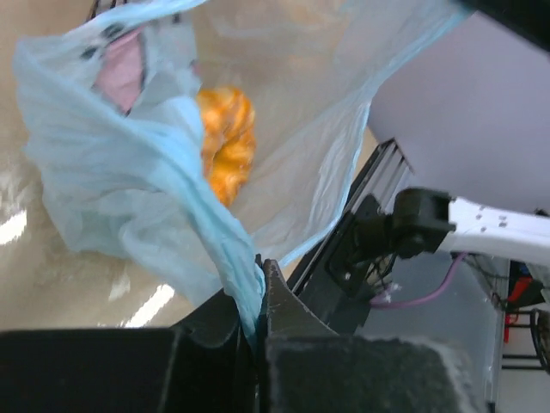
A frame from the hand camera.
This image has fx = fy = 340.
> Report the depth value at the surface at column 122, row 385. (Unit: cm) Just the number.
3.0
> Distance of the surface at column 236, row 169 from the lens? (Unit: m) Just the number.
0.342
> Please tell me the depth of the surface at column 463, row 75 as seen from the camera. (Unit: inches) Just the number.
23.5
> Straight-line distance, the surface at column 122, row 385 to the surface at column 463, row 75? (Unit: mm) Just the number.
712
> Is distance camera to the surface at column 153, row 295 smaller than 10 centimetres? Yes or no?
No
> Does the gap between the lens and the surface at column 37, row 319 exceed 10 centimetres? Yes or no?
Yes
